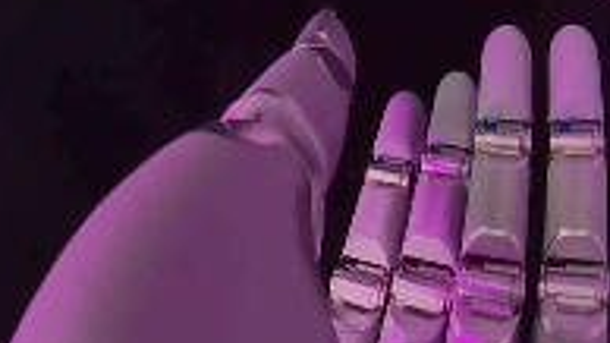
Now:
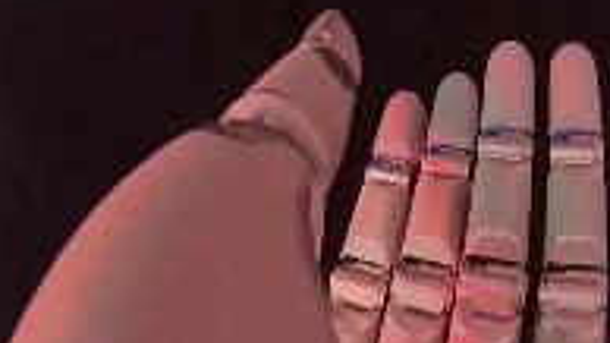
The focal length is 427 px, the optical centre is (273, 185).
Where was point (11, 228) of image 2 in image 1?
[5, 238]
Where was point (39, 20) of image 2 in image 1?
[45, 36]
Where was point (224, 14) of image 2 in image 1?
[227, 59]
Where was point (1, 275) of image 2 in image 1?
out of view
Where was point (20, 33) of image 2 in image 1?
[26, 45]
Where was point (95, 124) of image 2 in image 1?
[95, 150]
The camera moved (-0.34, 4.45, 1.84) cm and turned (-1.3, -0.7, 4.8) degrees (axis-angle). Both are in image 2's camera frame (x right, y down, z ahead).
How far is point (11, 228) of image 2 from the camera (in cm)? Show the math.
Same point in image 1: (5, 238)
Lens distortion: too large to triangulate
Depth by eye ≈ 73.3 cm
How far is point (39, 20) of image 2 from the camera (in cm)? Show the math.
Same point in image 1: (45, 36)
Lens distortion: too large to triangulate
Depth by eye ≈ 77.2 cm
